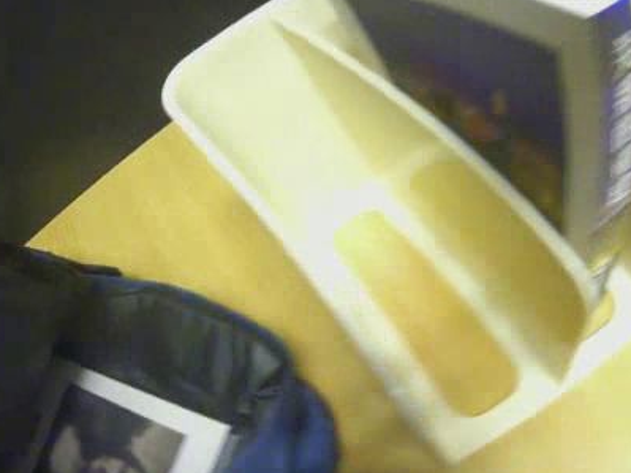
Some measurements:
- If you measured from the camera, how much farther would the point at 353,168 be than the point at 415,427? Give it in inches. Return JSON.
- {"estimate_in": 3.1}
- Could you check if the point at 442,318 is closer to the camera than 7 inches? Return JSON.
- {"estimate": false}
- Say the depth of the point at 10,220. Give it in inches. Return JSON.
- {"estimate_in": 18.2}
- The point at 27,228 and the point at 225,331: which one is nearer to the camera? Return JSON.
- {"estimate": "point at 225,331"}
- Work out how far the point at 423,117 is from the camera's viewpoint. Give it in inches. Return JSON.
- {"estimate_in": 8.5}
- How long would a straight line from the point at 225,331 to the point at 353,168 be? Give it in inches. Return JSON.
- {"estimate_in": 6.8}
